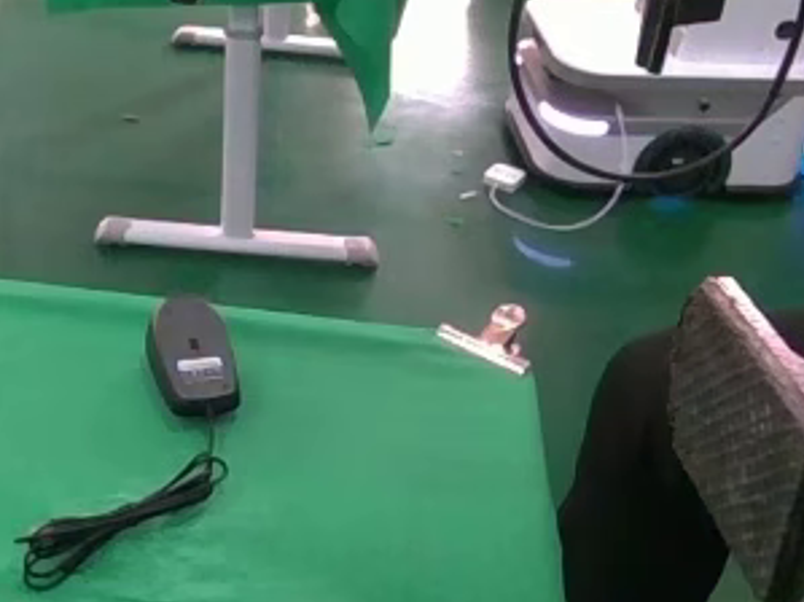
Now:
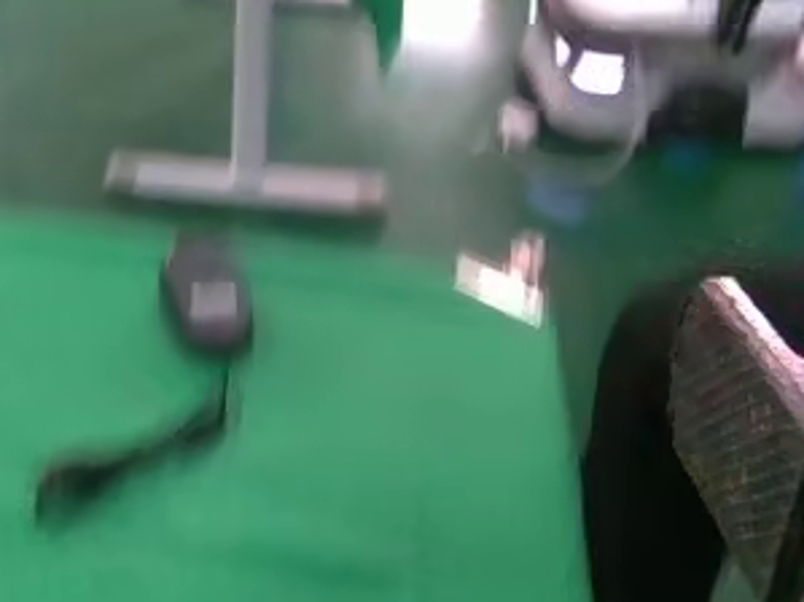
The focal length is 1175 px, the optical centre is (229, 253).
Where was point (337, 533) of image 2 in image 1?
[323, 589]
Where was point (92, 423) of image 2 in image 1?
[83, 481]
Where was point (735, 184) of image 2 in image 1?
[721, 235]
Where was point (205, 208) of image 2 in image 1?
[195, 262]
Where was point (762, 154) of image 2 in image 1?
[747, 204]
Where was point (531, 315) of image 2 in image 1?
[515, 373]
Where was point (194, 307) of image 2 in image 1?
[182, 362]
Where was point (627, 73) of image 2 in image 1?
[611, 127]
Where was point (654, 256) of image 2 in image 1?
[642, 306]
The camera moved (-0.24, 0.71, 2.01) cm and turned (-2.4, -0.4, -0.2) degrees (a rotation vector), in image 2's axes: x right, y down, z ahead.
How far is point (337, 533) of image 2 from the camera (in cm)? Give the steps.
Same point in image 1: (323, 589)
Lens distortion: small
With the camera's turn undone = (323, 589) rotated by (2.4, 0.4, 0.2) degrees = (329, 537)
Parallax in x = 329 - 337 = -8 px, too small to triangulate
Depth ~ 67.6 cm
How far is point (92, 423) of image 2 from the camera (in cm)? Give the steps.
Same point in image 1: (83, 481)
Lens distortion: small
With the camera's turn undone = (83, 481) rotated by (2.4, 0.4, 0.2) degrees = (92, 430)
Parallax in y = 430 - 423 = 7 px, too small to triangulate
Depth ~ 73.5 cm
